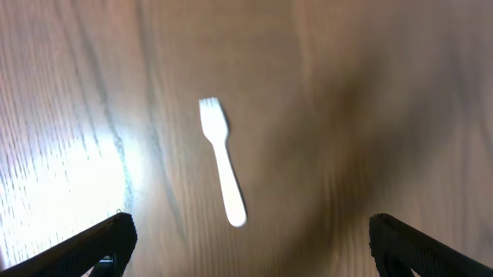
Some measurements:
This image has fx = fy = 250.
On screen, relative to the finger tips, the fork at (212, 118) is higher.
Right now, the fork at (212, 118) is 219 mm from the gripper tips.
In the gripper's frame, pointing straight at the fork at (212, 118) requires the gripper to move down.
